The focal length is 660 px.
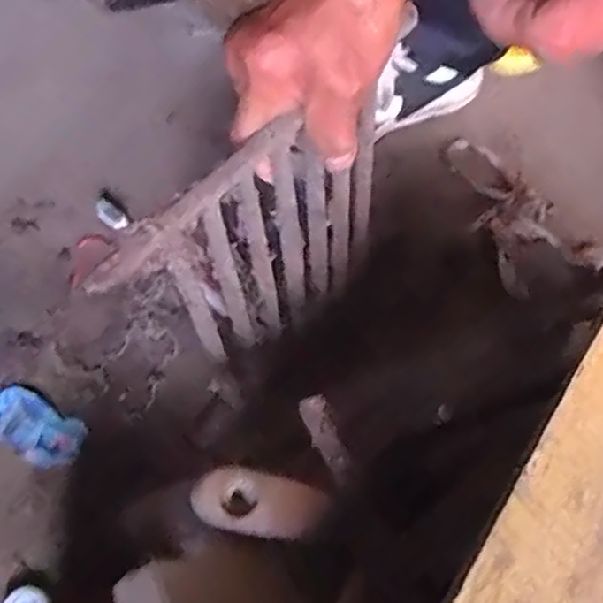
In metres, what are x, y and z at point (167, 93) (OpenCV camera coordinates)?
(-0.126, -0.196, 0.611)

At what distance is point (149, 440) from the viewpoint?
497 mm

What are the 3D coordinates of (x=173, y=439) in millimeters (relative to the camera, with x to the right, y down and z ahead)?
(-96, 104, 497)

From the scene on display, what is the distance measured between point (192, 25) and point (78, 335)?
32.7cm

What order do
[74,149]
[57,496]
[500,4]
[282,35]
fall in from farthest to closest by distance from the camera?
[74,149] → [57,496] → [282,35] → [500,4]

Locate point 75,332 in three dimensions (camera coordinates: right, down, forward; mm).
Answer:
(-179, 24, 520)

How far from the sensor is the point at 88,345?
51.8 cm

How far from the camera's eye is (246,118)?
0.303 meters

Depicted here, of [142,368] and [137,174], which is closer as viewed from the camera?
[142,368]

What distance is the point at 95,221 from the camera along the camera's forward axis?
55.9 cm

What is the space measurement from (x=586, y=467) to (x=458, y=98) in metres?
0.445

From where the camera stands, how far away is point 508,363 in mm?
525

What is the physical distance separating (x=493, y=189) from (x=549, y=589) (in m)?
0.406

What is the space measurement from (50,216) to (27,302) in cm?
7.9

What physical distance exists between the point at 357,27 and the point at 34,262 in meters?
0.366

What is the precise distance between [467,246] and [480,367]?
4.14 inches

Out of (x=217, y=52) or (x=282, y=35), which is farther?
(x=217, y=52)

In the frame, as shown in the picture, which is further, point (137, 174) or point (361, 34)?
point (137, 174)

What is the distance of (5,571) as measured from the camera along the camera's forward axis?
0.459 m

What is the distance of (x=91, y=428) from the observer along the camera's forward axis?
1.626ft

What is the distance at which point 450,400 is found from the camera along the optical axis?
0.510m

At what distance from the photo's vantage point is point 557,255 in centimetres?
56.8

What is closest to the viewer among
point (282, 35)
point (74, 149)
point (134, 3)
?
point (282, 35)
